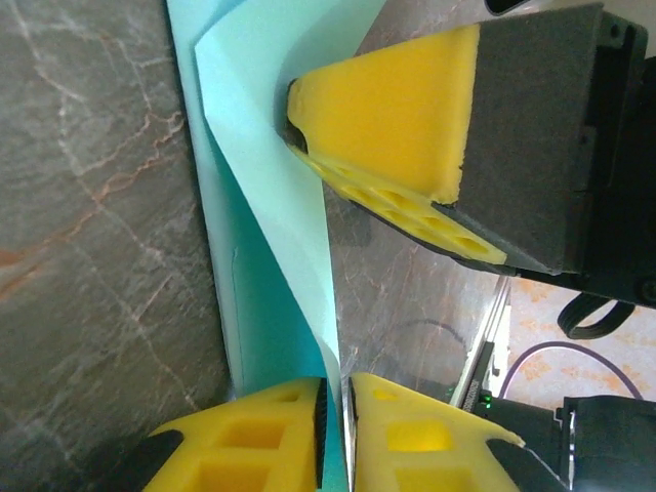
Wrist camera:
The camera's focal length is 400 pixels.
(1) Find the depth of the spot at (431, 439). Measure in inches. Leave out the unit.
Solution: 2.8
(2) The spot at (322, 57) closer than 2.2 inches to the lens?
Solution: No.
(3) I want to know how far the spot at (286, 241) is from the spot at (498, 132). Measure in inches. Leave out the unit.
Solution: 1.9
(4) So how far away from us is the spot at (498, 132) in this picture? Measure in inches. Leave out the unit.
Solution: 3.1
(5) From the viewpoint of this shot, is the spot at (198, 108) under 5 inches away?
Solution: Yes.
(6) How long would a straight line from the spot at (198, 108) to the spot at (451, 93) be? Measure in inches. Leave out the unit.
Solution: 1.8
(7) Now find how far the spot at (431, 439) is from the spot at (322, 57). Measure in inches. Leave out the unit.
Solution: 3.4
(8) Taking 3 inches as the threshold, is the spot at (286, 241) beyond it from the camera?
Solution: Yes.
